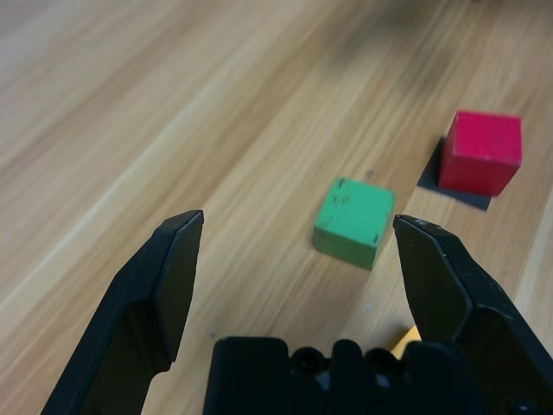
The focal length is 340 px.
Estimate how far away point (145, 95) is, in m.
0.360
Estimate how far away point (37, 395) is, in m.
0.217
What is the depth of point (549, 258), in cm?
20.5
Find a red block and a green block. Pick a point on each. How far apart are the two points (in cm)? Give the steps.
Red block: pixel (482, 146), depth ≈ 21.5 cm
Green block: pixel (352, 220), depth ≈ 20.3 cm
Gap in the image plane ≈ 9.8 cm
Depth gap = 21.5 - 20.3 = 1.2 cm
Straight-line distance = √(gap in the image plane² + depth gap²) = √(9.8² + 1.2²) = 9.9 cm
